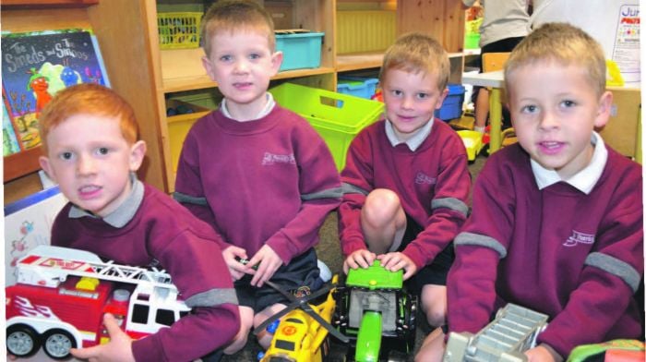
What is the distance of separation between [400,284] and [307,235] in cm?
28

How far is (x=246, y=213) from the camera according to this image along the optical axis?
122cm

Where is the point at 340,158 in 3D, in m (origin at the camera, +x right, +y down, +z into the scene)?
(0.08, -0.10, 2.15)

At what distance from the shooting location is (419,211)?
1.37 metres

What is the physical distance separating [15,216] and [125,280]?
0.54 m

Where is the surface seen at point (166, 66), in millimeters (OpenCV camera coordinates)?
(-649, -476, 2098)

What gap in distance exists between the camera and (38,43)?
1.50 m

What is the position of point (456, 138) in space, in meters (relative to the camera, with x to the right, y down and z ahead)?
(0.36, -0.12, 1.38)

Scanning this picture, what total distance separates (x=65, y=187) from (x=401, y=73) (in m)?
0.86

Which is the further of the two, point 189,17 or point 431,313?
point 189,17

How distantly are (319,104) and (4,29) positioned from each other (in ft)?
4.16

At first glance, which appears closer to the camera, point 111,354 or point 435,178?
point 111,354

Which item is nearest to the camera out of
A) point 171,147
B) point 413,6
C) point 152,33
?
point 152,33

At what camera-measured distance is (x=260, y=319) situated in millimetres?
1163

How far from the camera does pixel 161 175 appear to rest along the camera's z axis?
5.98 ft

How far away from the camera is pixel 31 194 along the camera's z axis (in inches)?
57.3

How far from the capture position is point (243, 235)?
1.24m

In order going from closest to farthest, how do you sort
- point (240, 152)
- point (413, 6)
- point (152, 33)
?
point (240, 152) < point (152, 33) < point (413, 6)

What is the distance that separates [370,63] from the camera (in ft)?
8.95

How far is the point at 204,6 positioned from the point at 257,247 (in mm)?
1634

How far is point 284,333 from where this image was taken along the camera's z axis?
3.14 feet

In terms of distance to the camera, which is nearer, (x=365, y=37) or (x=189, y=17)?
(x=189, y=17)

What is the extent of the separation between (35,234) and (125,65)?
681 millimetres
